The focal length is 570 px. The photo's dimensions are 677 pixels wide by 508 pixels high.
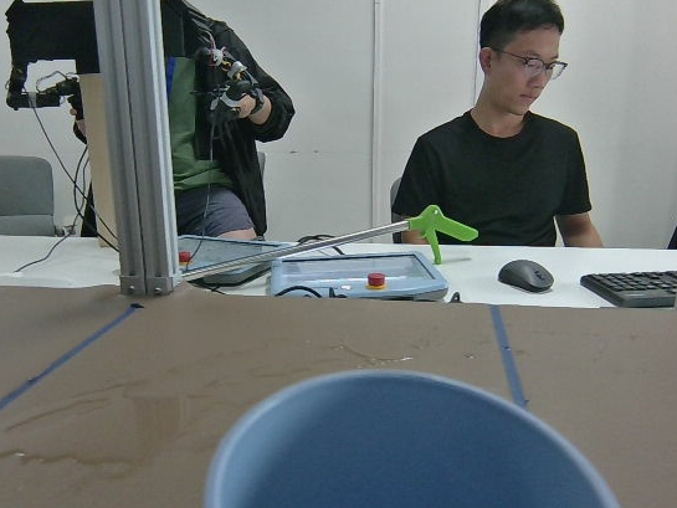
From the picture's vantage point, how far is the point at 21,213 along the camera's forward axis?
7.748 ft

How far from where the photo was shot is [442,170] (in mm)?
1492

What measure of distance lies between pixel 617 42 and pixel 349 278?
6.424ft

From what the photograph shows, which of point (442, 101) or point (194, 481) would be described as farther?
point (442, 101)

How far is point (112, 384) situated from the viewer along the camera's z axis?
1.541 ft

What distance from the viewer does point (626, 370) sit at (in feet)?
1.594

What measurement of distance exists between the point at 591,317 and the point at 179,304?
0.449 m

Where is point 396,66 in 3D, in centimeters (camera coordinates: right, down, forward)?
(24.5, -78.9, 242.5)

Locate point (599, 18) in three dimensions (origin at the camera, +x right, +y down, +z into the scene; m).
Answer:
(1.045, -0.946, 2.313)

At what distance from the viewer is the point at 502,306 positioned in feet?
2.088

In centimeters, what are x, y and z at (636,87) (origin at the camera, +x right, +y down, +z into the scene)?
(121.9, -68.1, 236.1)

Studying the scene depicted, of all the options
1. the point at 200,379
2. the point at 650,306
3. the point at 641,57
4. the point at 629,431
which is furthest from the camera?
the point at 641,57

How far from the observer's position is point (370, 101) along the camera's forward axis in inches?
97.12

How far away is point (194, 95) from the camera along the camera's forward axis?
166.3 cm

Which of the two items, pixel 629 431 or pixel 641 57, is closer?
pixel 629 431

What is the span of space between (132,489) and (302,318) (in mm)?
296

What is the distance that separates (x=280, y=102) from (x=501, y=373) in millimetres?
1417

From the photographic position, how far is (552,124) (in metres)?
1.521

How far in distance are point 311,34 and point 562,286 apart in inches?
70.39

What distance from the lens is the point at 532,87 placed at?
1410mm

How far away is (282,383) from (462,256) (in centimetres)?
83.0

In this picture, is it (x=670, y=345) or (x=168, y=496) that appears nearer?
(x=168, y=496)

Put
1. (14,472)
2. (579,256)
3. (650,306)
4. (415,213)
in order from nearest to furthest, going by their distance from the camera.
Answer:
(14,472) < (650,306) < (579,256) < (415,213)
